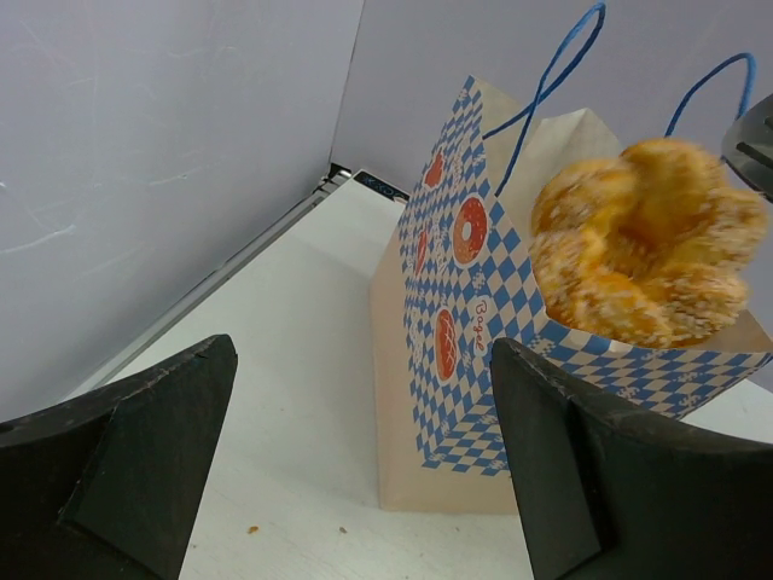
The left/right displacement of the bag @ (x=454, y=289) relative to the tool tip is 2.3 inches to the right.
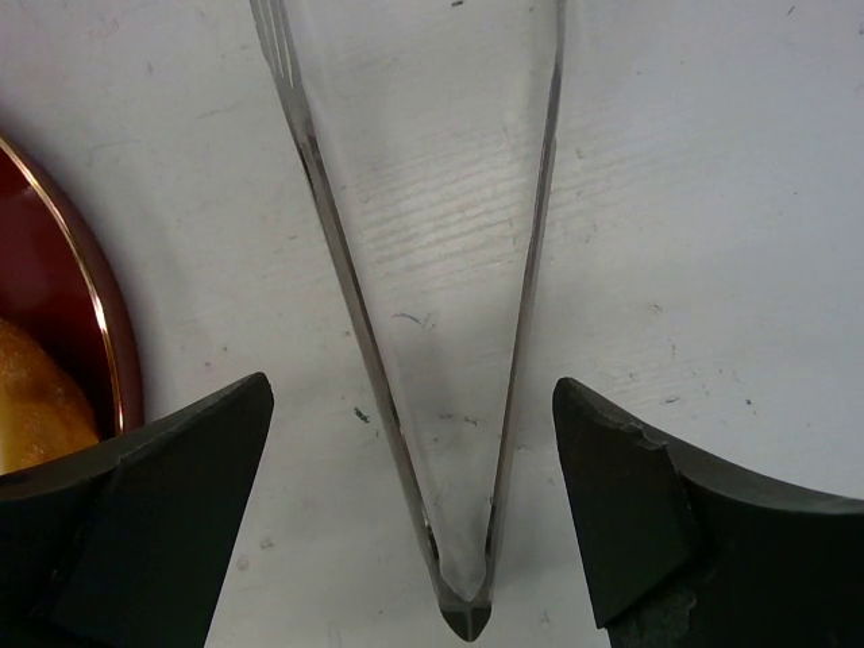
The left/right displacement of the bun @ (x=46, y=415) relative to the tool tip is 4.9 inches to the left.
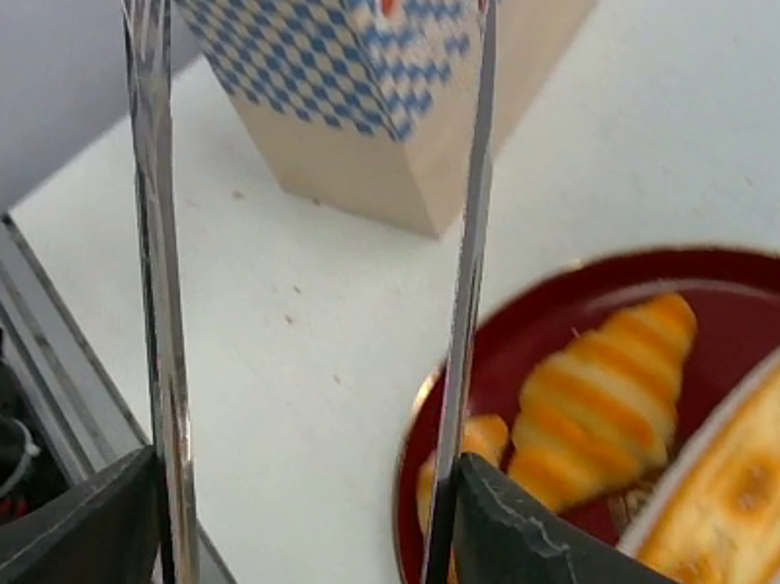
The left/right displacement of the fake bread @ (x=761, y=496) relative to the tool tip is 7.9 inches to the right.
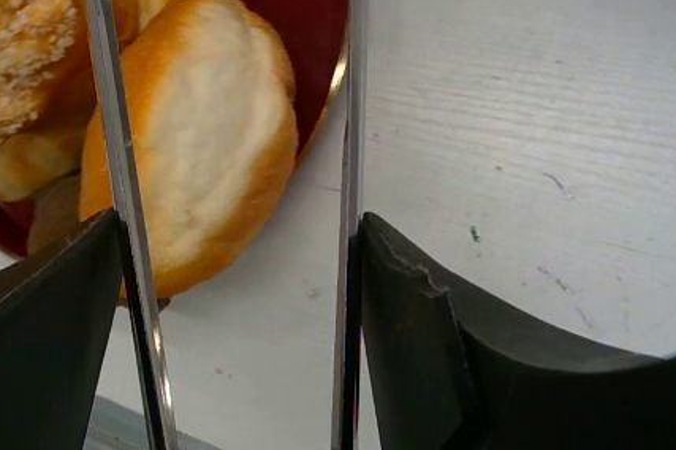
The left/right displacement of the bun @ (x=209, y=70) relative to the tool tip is 0.7 inches to the left.
